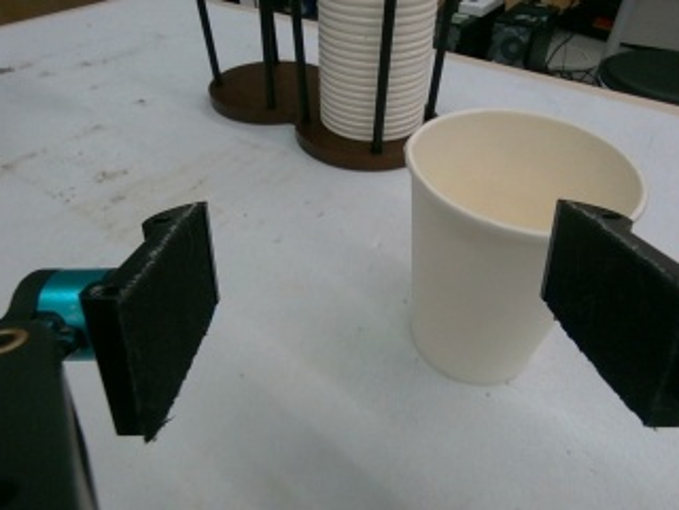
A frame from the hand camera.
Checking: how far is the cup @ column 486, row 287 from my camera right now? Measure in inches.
5.8 inches or so.

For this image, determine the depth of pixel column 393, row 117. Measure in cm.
30.5 centimetres or so.

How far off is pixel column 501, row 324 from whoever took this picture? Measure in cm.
About 16.0 centimetres from the camera.

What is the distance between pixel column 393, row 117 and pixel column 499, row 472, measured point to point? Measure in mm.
They're about 221 millimetres apart.

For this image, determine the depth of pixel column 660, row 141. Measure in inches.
13.3 inches from the camera.

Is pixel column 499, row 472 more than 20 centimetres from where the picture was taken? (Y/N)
N.

